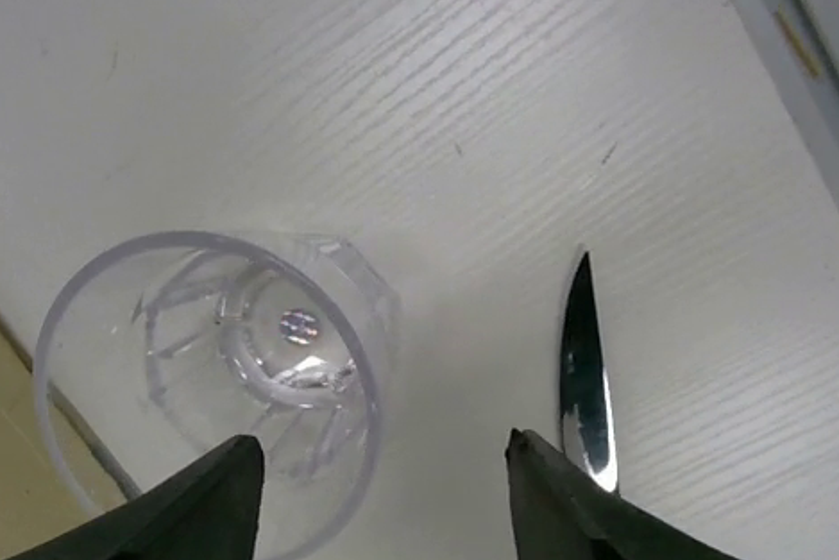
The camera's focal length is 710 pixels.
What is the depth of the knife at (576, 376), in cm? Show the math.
Real span ~ 1.5 cm
Opposite edges: (560, 378), (604, 373)
Apparent span = sqrt((604 - 560)**2 + (378 - 373)**2) = 44 px
Distance = focal length * real span / apparent span = 710 * 1.5 / 44 = 24.2 cm
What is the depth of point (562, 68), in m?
0.216
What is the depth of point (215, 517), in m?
0.113
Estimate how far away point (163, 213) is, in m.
0.243
